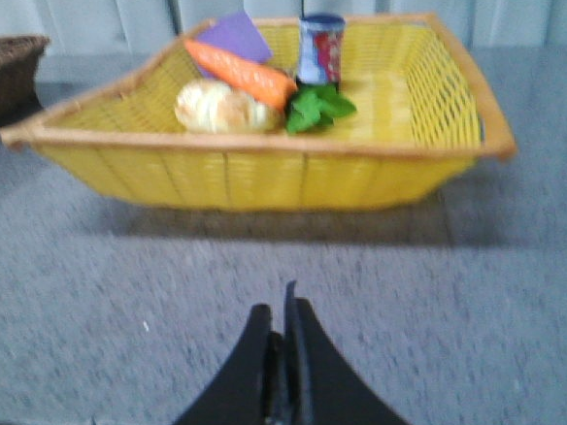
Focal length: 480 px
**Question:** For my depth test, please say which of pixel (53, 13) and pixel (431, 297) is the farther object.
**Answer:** Pixel (53, 13)

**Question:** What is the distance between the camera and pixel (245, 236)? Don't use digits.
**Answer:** Three hundred twenty-one millimetres

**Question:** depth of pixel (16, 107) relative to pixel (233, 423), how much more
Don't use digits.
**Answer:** Four hundred ninety-five millimetres

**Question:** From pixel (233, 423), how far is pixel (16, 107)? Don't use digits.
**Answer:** Six hundred three millimetres

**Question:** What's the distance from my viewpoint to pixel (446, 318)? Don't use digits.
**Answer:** Two hundred fifty-one millimetres

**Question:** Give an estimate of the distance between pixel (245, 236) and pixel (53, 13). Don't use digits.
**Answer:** Six hundred thirty-one millimetres

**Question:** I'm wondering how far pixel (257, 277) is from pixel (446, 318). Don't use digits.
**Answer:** One hundred six millimetres

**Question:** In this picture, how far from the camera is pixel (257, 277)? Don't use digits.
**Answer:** Two hundred eighty-five millimetres

